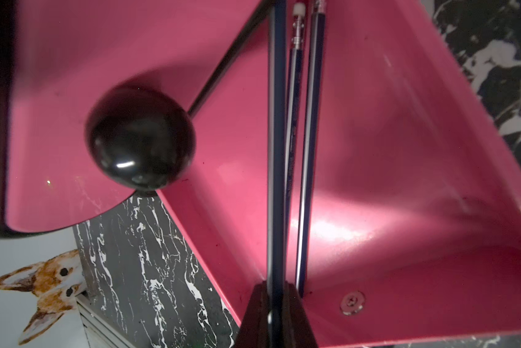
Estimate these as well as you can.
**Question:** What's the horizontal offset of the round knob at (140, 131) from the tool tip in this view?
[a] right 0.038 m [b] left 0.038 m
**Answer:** b

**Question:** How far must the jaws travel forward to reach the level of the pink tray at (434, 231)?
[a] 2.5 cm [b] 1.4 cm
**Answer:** a

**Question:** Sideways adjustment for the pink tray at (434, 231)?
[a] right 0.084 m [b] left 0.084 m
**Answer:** a

